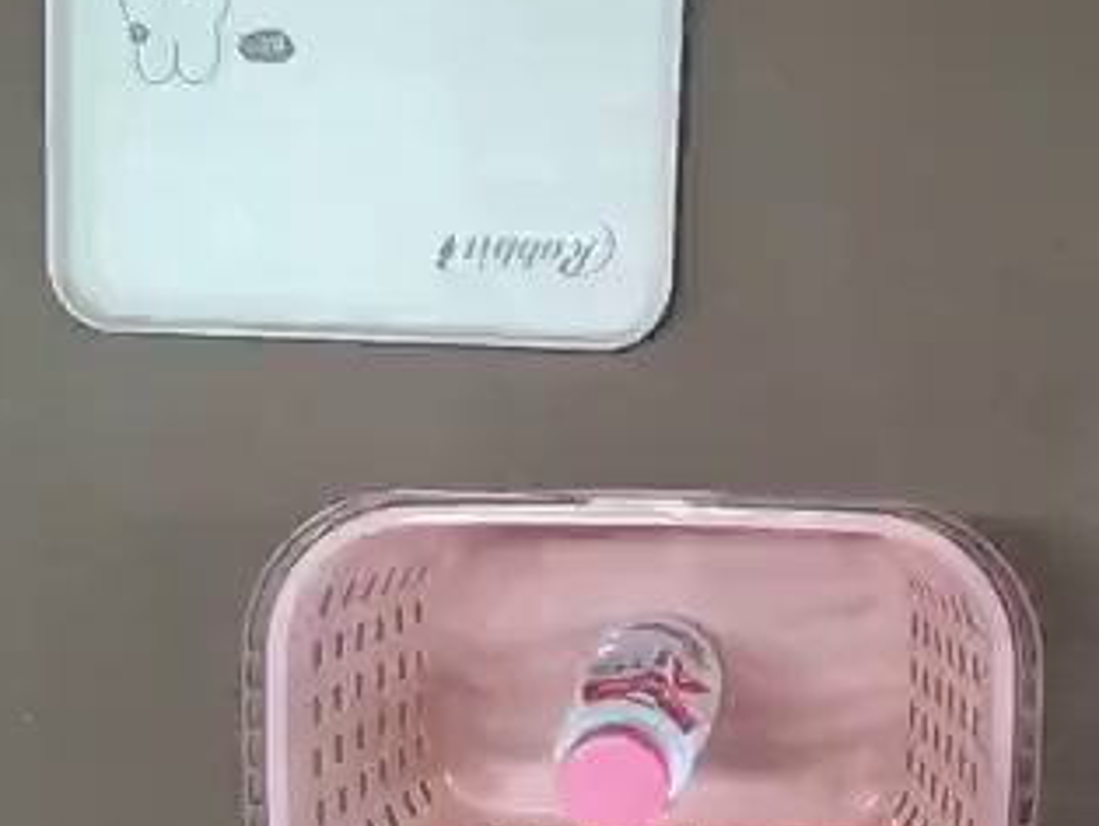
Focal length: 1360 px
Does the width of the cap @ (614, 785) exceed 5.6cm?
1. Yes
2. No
2
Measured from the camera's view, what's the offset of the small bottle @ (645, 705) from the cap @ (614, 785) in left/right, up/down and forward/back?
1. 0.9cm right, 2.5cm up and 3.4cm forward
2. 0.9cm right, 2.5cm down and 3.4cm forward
1
